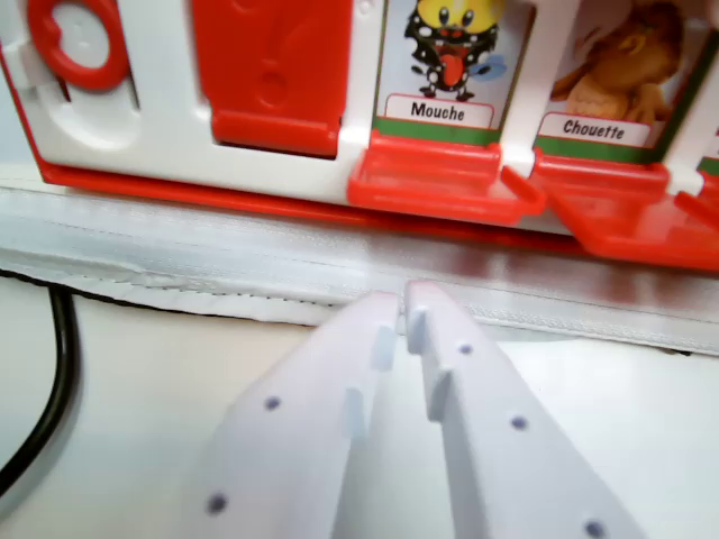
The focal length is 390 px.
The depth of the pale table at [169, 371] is 10 cm.
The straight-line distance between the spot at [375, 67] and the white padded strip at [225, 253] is 6 cm.
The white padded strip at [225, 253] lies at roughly 10 cm from the camera.
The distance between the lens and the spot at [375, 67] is 7 cm.
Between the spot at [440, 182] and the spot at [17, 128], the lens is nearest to the spot at [440, 182].
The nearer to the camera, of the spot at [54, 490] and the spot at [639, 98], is the spot at [639, 98].
